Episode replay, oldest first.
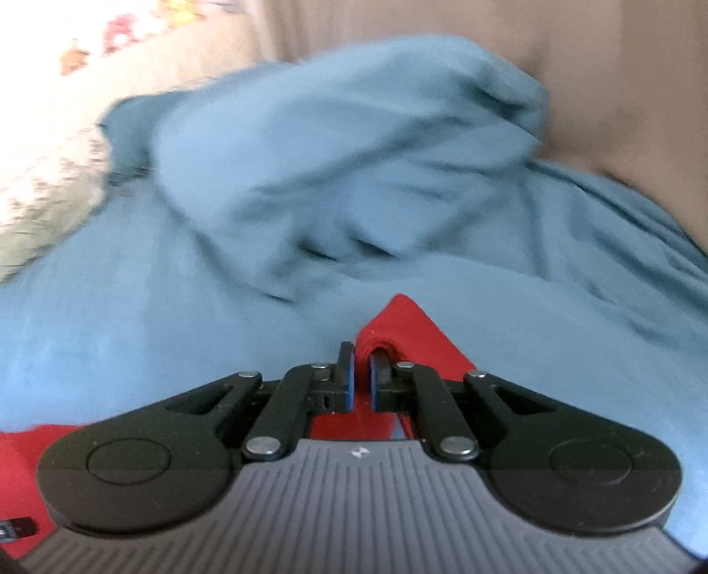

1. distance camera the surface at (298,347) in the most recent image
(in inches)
9.5 inches
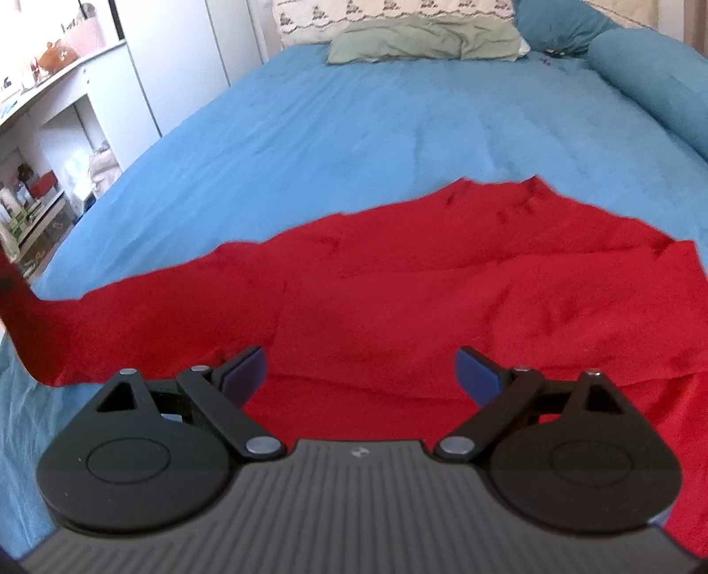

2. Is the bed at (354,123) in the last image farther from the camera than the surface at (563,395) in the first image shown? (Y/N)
Y
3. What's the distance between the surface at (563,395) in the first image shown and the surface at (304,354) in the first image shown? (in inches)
7.2 inches
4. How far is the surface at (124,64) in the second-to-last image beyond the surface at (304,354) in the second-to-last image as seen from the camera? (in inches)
23.0 inches
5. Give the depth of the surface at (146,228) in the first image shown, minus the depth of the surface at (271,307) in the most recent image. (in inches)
10.6 inches
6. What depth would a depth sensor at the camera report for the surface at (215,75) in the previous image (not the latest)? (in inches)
41.7 inches
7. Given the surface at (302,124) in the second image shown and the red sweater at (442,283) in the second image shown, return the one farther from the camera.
the surface at (302,124) in the second image shown
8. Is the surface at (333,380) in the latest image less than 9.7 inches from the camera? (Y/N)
Y
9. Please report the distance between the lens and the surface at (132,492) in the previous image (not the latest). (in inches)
1.5 inches
